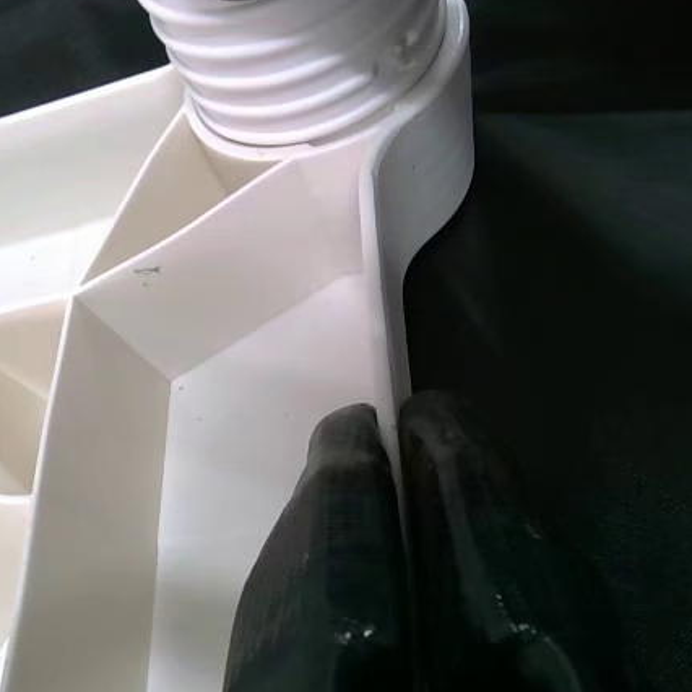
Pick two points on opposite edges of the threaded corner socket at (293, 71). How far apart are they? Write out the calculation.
Actual span ≈ 4.8 cm
Edge pixels: (179, 71), (424, 71)
Span in the image = 424 − 179 = 245 px
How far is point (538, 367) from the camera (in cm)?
12.0
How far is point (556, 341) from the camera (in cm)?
12.1
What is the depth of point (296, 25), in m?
0.11
